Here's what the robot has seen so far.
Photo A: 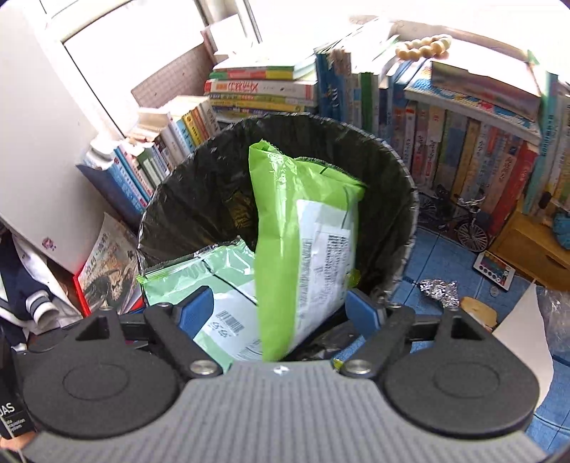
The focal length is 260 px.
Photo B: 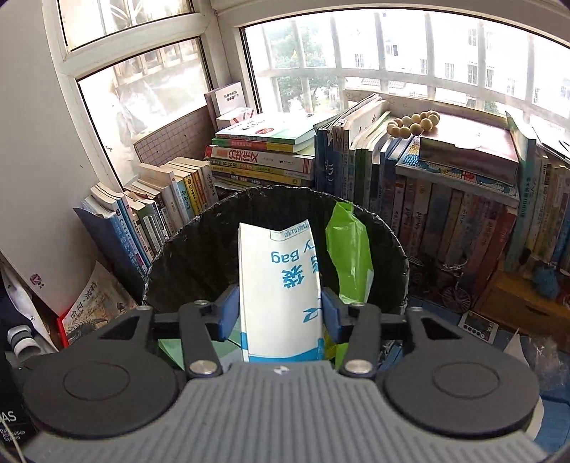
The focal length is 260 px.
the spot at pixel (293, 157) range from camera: 0.458 m
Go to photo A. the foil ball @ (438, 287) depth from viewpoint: 0.368 m
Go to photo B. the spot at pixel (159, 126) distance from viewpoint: 0.633 m
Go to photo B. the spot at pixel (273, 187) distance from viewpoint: 0.373 m
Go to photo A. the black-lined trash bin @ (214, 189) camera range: 0.351 m
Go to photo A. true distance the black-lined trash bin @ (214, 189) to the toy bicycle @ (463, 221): 0.407 m
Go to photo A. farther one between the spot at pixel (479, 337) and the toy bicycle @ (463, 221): The toy bicycle @ (463, 221)
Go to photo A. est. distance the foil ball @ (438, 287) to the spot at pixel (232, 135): 0.387 m
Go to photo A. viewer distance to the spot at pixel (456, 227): 0.396 m
